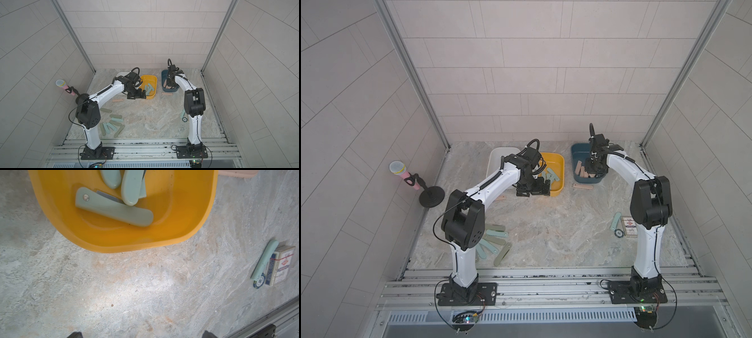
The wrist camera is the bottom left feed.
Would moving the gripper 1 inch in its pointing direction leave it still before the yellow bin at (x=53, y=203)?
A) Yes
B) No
A
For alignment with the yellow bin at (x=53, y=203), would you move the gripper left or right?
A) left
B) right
A
